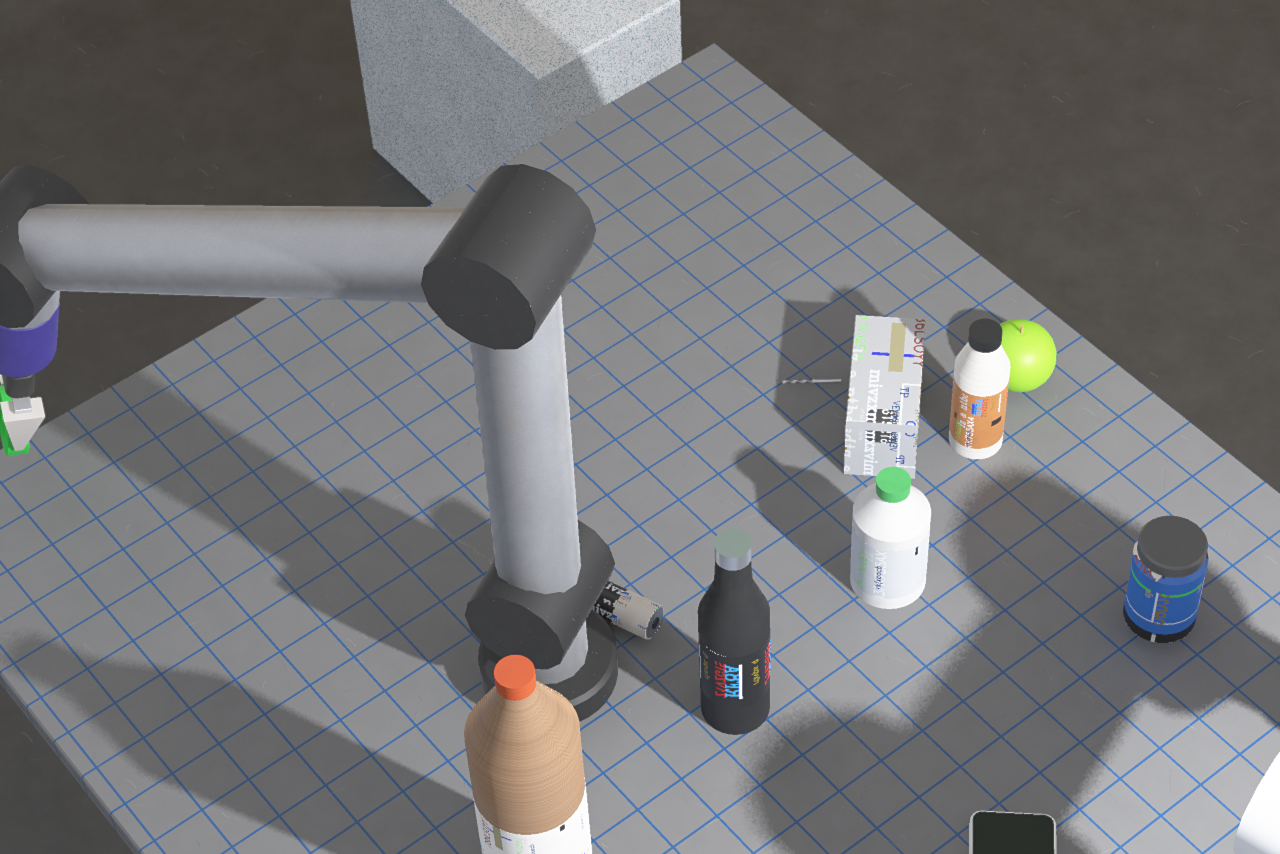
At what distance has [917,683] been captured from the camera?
7.532 feet

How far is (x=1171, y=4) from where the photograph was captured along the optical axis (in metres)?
4.086

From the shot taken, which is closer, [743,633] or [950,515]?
[743,633]

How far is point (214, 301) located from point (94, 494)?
4.307 ft

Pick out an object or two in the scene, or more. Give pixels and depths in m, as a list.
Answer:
- battery (629,610): 2.319 m
- jar (1166,579): 2.242 m

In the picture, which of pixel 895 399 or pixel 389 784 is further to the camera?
pixel 895 399

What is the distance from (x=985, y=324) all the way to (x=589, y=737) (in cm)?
51.1

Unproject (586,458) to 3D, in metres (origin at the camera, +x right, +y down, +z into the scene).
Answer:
(-0.050, 0.029, 2.473)

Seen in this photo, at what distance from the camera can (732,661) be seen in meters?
2.185

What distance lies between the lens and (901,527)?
7.452ft

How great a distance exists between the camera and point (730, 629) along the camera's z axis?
2.157 meters

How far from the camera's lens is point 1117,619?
2.332m

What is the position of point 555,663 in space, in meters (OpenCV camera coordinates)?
(-0.070, 0.197, 2.199)

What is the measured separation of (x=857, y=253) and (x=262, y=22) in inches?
69.69

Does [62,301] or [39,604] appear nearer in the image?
[39,604]

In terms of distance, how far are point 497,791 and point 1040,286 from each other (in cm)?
190.7

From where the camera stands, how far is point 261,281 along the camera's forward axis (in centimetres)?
200.4

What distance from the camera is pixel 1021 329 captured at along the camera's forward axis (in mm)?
2463
